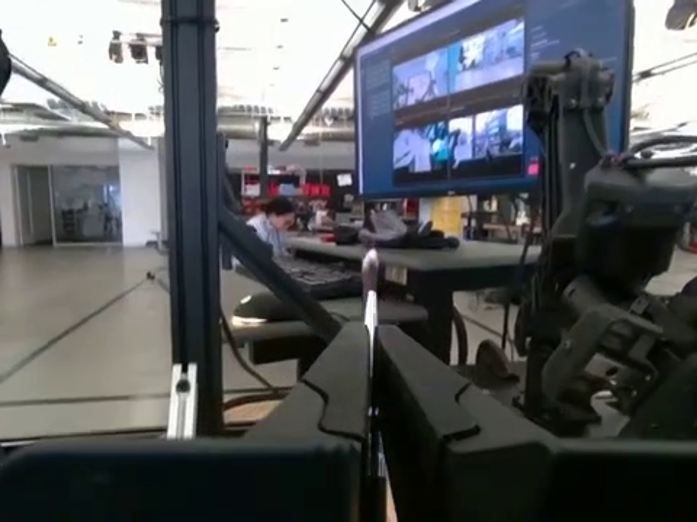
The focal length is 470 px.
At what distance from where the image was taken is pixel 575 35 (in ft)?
2.621

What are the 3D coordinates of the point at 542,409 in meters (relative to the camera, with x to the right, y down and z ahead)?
(0.196, 0.151, 0.486)

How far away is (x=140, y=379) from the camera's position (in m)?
2.709

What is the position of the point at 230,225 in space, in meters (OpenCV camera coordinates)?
(-0.097, -0.029, 0.381)

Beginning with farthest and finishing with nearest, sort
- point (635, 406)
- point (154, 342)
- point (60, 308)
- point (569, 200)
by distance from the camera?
point (60, 308) → point (154, 342) → point (569, 200) → point (635, 406)

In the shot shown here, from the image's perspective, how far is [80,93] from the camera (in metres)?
4.577

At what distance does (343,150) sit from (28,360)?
326.5 cm

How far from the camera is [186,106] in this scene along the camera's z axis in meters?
0.362

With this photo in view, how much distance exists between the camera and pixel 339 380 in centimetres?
7.6

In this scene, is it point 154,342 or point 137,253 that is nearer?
point 154,342

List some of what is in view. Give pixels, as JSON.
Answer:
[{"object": "slim shaft", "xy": [369, 296]}]

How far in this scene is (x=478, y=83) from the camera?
96.0 centimetres

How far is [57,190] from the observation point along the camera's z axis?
5.061 metres

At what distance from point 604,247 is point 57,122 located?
583.1 cm

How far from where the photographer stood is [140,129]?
4.977m

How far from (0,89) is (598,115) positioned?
0.534m

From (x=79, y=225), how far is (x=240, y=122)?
225.2cm

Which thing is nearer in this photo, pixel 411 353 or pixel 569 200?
pixel 411 353
